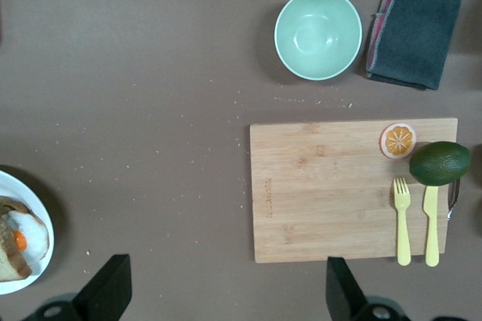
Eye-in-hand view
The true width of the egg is 4.8 centimetres.
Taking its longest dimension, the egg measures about 8.1 centimetres.
